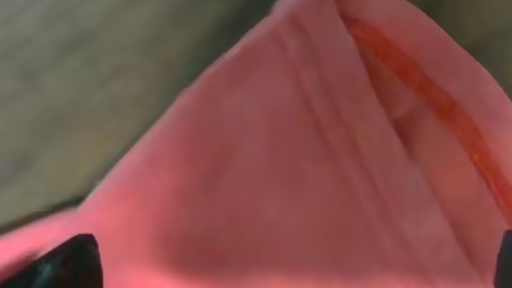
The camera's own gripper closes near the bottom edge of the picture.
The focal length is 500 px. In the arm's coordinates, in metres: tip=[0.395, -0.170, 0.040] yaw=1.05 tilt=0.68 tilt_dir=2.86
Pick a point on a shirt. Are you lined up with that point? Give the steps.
Shirt: at (315, 171)
Going straight down, the gripper lands at: (327, 253)
Gap right in the picture ≈ -0.003 m
Gap up in the picture ≈ 0.024 m
Picture right, in the arm's axes = (cos(yaw), sin(yaw)) = (cos(1.05), sin(1.05)) = (0.498, 0.867)
Picture up, in the arm's axes = (-sin(yaw), cos(yaw)) = (-0.867, 0.498)
Move = gap right × picture right + gap up × picture up = -0.003 × (0.498, 0.867) + 0.024 × (-0.867, 0.498) = (-0.022, 0.009) m
Goal = tip + move = (0.395, -0.170) + (-0.022, 0.009) = (0.373, -0.161) m
Length of the move = √((-0.022)² + 0.009²) = 0.024 m
Lined up (within 0.02 m)? 0.024 ≥ 0.02, so no
